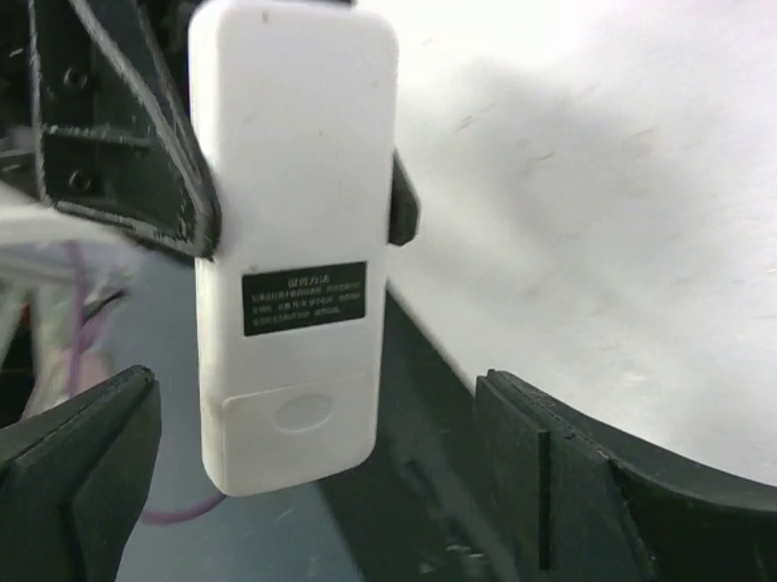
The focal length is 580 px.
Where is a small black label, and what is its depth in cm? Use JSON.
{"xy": [303, 297], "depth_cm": 15.4}
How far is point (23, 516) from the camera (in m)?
0.083
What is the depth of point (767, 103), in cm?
23.3
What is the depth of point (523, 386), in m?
0.125
